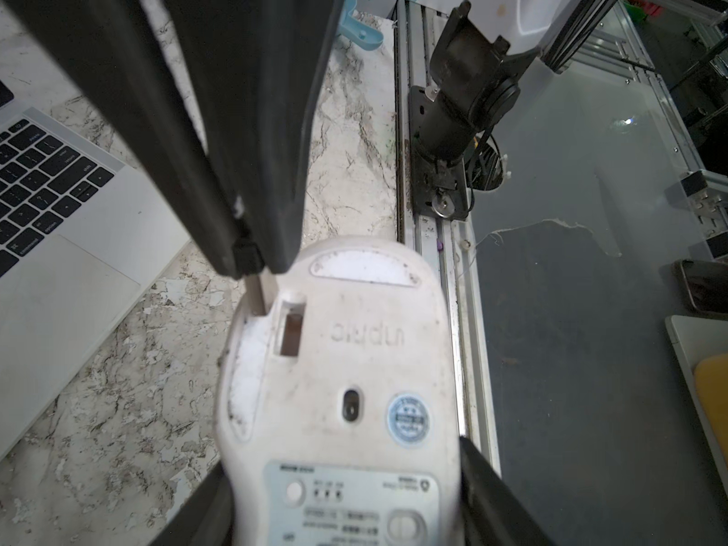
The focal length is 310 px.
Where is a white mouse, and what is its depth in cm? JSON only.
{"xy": [347, 378], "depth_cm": 7.6}
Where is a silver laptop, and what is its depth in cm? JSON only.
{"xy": [25, 265], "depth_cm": 25.1}
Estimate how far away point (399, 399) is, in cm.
7.4
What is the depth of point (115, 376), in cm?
24.4
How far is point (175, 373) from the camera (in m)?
0.25
